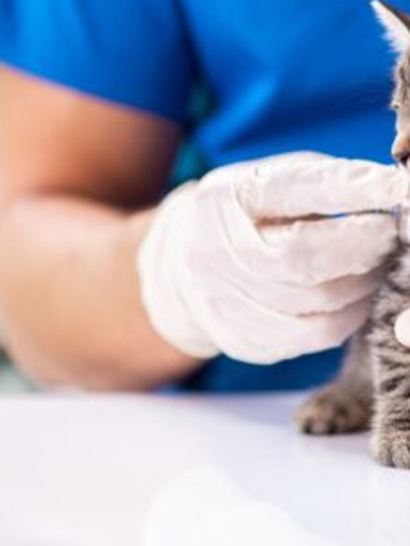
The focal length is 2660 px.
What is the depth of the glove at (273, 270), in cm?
107.5
